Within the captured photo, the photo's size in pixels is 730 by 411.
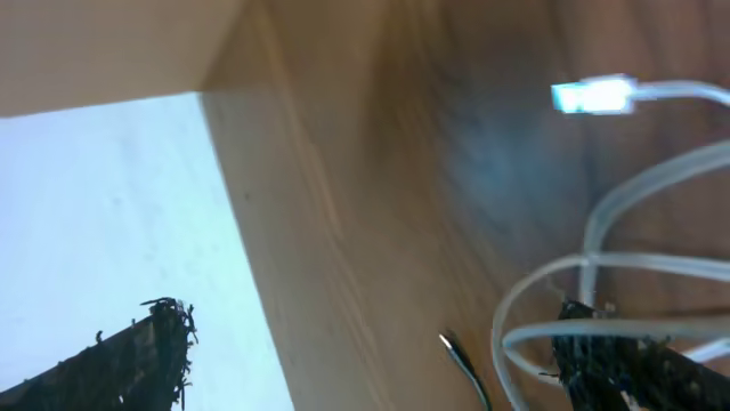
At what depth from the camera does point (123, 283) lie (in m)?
0.548

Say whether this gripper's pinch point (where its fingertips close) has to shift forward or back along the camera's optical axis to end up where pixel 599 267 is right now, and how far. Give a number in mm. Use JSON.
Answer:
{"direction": "forward", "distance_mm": 72}

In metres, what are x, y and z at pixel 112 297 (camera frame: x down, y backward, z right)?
(0.137, -0.538, -0.366)

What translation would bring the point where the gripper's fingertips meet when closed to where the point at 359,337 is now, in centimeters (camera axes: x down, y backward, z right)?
(10.1, -28.1, -0.2)

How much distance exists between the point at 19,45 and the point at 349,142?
14.54 inches

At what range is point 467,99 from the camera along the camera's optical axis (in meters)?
0.199

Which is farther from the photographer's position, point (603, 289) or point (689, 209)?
point (603, 289)

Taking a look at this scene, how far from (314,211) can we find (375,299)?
111 millimetres

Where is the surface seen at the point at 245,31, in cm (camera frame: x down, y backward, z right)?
(-18.5, -39.5, -12.4)

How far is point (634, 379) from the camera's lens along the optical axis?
67 mm

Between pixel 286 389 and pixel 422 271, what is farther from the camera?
pixel 286 389

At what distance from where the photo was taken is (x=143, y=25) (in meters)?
0.407

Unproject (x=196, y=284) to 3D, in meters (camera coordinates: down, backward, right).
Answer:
(0.132, -0.599, -0.268)

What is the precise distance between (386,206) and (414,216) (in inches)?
1.17

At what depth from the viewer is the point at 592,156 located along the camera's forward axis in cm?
15.6

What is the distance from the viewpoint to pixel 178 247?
1.943 ft

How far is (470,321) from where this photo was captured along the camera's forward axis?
0.794 ft

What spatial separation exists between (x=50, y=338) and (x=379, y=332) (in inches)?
18.54

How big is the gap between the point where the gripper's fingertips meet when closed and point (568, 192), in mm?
126

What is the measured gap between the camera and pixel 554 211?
17.6 centimetres

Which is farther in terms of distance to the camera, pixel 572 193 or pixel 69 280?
pixel 69 280

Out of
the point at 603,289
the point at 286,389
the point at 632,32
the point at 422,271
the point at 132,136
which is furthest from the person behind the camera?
the point at 286,389

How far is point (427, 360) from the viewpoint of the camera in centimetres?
29.3

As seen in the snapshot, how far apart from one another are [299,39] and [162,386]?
295 mm

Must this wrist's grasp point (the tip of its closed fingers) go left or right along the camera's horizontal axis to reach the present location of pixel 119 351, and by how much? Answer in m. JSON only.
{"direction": "left", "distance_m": 0.046}

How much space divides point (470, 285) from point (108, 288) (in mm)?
539

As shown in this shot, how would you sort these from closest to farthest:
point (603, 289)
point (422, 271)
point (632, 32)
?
point (632, 32), point (603, 289), point (422, 271)
